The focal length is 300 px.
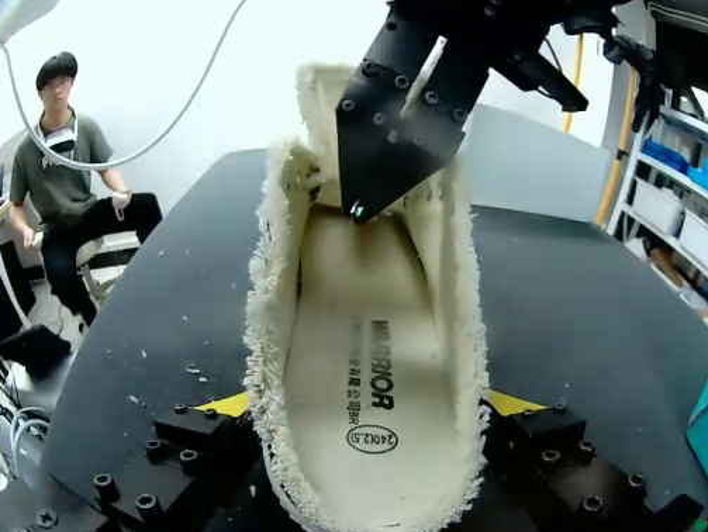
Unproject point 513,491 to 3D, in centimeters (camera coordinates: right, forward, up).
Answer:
(4.4, 5.7, -6.3)

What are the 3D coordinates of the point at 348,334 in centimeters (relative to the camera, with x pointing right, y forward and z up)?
(-0.3, 12.7, -3.0)

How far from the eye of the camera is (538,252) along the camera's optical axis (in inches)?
10.93

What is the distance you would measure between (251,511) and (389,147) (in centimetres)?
14.3

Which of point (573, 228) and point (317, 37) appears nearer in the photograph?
point (573, 228)

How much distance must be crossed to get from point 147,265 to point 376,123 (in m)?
0.225

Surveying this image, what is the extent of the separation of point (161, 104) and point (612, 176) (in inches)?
103.52

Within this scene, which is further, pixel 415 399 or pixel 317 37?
pixel 317 37

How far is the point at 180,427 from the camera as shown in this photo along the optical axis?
60mm

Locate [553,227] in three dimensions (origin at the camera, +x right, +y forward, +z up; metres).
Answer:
(0.284, 0.355, 0.061)

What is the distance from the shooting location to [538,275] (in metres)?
0.238

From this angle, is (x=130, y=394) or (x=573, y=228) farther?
(x=573, y=228)

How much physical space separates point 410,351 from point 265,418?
0.220 ft

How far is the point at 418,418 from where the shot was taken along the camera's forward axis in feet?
0.297

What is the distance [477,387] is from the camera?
0.079m

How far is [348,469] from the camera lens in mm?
74

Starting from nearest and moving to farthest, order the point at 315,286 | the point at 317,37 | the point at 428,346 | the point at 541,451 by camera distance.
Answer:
the point at 541,451 < the point at 428,346 < the point at 315,286 < the point at 317,37

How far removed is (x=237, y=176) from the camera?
43.3 centimetres

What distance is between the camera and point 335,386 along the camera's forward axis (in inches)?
4.09

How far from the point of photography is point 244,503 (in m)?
0.082

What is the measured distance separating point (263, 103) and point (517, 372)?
1.580 meters

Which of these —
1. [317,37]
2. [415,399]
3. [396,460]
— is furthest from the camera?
[317,37]

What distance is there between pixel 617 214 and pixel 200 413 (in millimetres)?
2438
